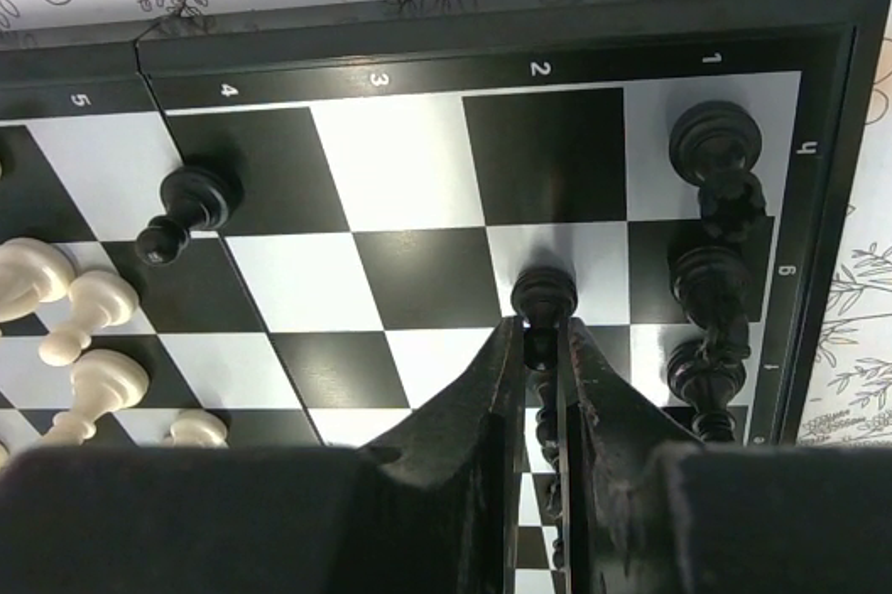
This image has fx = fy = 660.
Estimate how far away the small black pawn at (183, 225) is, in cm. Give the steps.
Physical size: about 2.2 cm
Opposite edges: (165, 263), (210, 172)
Size in the image = sqrt((210 - 165)^2 + (263 - 172)^2) = 102 px
Depth = focal length * physical size / size in the image = 660 * 2.2 / 102 = 14.2 cm
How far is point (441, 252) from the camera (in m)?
0.15
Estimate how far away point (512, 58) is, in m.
0.12
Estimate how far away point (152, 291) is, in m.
0.17
